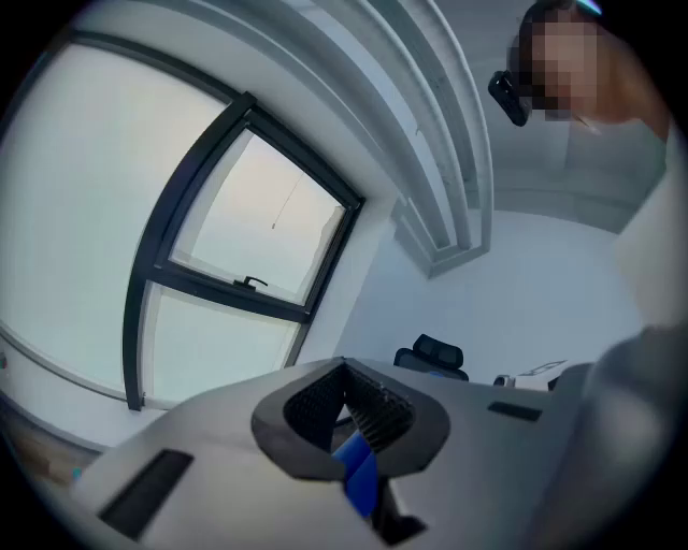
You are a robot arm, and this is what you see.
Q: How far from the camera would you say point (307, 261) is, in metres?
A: 0.998 metres
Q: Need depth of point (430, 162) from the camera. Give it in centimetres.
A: 82.3 centimetres
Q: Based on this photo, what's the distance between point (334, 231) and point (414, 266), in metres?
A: 0.743 metres
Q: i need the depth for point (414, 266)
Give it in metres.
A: 1.315 metres
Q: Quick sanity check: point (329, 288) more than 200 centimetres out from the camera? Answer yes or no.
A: no
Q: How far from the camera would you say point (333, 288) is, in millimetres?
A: 972 millimetres
